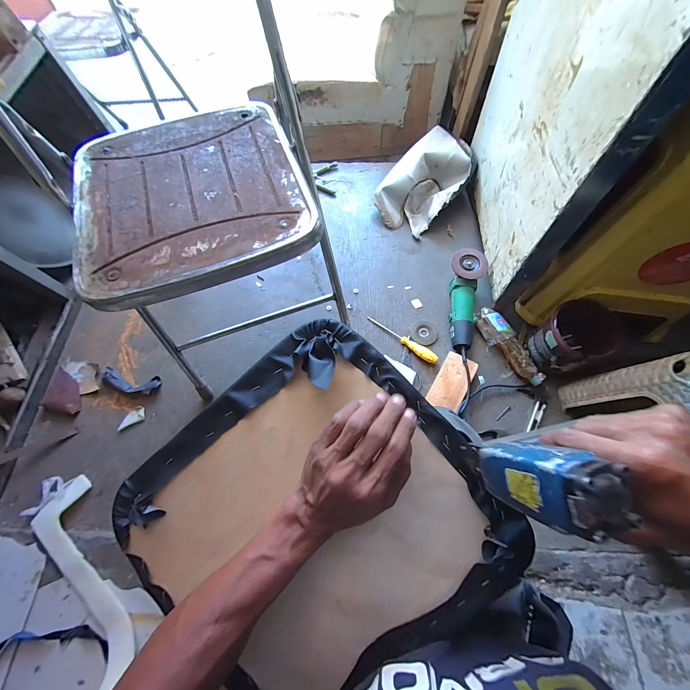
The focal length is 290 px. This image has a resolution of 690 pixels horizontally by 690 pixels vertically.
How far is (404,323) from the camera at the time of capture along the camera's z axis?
82.5cm

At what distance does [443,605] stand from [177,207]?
25.38 inches

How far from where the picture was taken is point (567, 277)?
679 millimetres

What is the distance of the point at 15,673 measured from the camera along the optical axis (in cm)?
53.8

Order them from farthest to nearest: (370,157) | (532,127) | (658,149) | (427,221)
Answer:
(370,157)
(427,221)
(532,127)
(658,149)

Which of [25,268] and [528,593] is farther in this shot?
[25,268]

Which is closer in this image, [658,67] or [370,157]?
[658,67]

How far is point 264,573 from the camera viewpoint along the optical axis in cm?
27.1

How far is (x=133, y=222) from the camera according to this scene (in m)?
0.456

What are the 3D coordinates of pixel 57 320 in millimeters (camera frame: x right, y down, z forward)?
(-831, -70, 845)

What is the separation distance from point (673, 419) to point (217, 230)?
542 mm

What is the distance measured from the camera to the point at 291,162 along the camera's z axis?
49.2cm

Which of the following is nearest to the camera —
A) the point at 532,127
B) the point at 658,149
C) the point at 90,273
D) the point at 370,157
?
the point at 90,273

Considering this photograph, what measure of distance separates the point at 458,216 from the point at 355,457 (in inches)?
36.74

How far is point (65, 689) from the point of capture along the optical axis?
535 millimetres

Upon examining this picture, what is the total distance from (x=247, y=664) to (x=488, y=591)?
0.277 meters

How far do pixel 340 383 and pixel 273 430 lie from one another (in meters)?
0.096

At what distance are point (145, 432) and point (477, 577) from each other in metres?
0.769

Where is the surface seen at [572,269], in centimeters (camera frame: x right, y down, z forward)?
(51.7, -17.2, 66.3)

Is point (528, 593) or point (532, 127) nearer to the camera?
point (528, 593)

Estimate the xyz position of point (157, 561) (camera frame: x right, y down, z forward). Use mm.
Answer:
(-211, 244, 329)

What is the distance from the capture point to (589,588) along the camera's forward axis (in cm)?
58.8

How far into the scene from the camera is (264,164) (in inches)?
19.57
